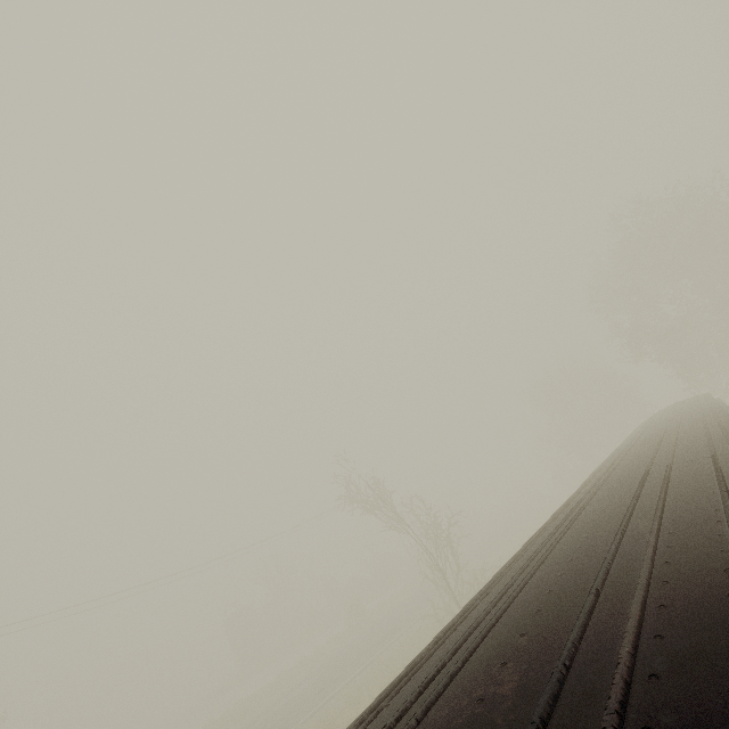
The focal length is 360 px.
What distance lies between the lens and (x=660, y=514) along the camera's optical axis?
3609 mm

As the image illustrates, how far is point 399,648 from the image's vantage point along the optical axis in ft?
74.8

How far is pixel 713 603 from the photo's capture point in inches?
80.0

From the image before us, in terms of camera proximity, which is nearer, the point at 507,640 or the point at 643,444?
the point at 507,640

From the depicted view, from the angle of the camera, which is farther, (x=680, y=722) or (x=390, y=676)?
(x=390, y=676)

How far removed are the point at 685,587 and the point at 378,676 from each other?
76.2 ft

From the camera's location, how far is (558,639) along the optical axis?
2.23m

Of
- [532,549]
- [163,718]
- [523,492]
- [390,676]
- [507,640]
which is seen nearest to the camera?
[507,640]

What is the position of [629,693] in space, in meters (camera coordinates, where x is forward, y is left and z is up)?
(1.62, -1.18, -1.46)

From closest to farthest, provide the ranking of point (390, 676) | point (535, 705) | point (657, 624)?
1. point (535, 705)
2. point (657, 624)
3. point (390, 676)

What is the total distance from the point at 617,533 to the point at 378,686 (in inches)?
802

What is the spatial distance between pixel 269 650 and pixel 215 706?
36.5 feet

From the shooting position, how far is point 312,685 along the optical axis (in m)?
23.4

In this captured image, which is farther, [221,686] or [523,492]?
[523,492]

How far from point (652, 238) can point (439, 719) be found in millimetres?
33364

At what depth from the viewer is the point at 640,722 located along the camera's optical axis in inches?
57.5
